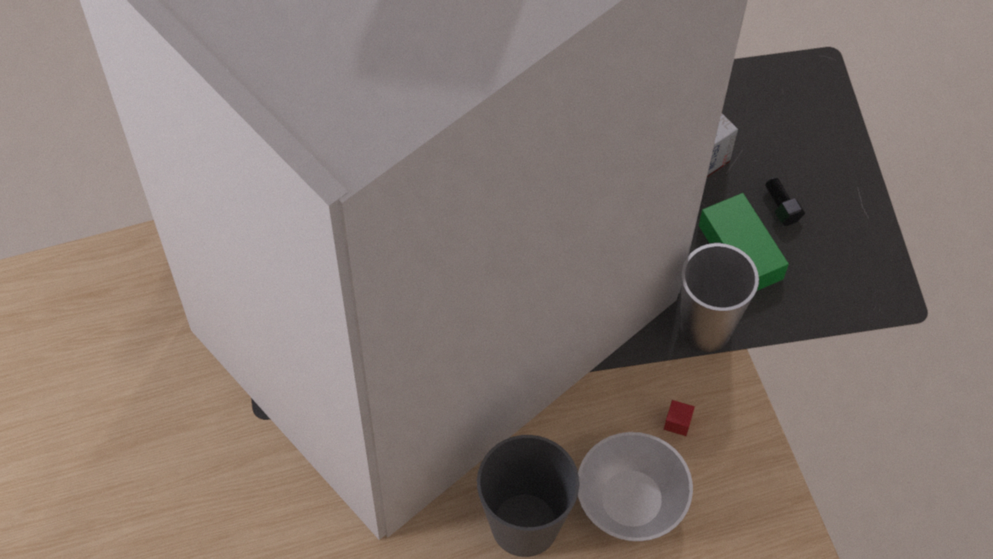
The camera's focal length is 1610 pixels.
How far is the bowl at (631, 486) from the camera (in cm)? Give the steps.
Real span ~ 10.5 cm
Edges: (579, 486), (692, 486)
Apparent span = 692 - 579 = 113 px
Depth = focal length * real span / apparent span = 1610 * 10.5 / 113 = 149.6 cm
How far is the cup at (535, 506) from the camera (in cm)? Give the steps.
Real span ~ 10.5 cm
Edges: (511, 437), (550, 545)
Apparent span = sqrt((550 - 511)**2 + (545 - 437)**2) = 115 px
Depth = focal length * real span / apparent span = 1610 * 10.5 / 115 = 147.0 cm
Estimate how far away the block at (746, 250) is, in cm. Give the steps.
Real span ~ 9.9 cm
Edges: (716, 203), (769, 285)
Apparent span = sqrt((769 - 716)**2 + (285 - 203)**2) = 98 px
Depth = focal length * real span / apparent span = 1610 * 9.9 / 98 = 162.6 cm
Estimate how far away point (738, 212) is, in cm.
164.3
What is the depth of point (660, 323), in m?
1.617
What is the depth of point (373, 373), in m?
1.207
